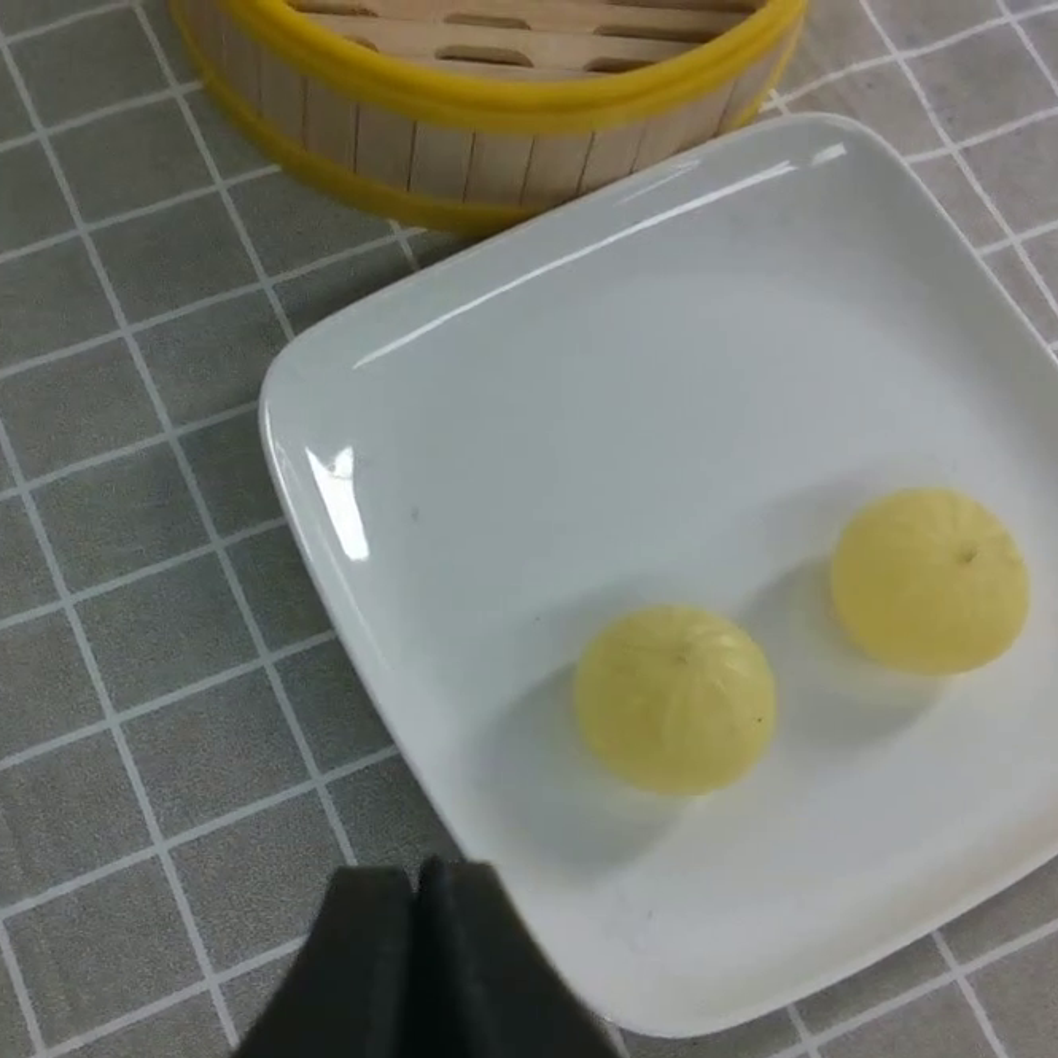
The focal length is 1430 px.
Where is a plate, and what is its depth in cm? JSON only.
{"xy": [603, 349], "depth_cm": 46.5}
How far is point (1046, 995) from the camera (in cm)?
40.5
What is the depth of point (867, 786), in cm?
41.9
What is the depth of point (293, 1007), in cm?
9.0
